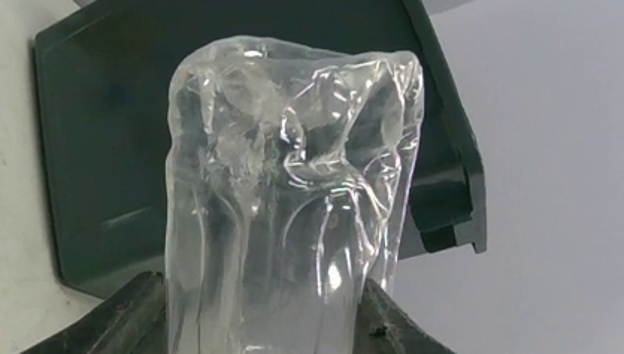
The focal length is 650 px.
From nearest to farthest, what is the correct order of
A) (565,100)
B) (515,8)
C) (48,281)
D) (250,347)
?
(250,347) → (48,281) → (565,100) → (515,8)

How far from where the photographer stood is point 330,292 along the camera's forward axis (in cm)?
15.0

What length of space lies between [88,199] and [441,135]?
282 mm

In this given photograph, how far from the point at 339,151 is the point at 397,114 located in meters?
0.017

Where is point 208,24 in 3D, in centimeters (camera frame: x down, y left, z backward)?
(-12.6, 8.7, -54.1)

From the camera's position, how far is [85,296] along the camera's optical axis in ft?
1.798

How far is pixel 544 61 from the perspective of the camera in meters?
0.920

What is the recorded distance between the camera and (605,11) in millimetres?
919

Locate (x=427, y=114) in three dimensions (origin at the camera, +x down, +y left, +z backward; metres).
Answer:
(-0.042, -0.078, -0.449)

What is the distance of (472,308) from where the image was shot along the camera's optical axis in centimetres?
83.4

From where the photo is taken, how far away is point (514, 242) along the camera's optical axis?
849 mm

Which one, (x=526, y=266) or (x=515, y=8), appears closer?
(x=526, y=266)

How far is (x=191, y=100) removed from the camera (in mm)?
151

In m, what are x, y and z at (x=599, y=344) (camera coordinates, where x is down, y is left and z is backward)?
(0.203, -0.348, -0.787)

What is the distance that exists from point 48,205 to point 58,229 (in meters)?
0.037

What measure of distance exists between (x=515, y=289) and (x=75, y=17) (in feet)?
1.993

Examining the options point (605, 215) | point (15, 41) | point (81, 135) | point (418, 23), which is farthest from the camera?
point (605, 215)

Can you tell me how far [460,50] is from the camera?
957 mm

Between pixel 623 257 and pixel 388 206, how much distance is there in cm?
75.7

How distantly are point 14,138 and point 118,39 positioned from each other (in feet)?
0.408

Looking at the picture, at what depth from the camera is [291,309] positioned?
0.487ft

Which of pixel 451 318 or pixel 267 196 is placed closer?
pixel 267 196

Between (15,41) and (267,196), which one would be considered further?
(15,41)
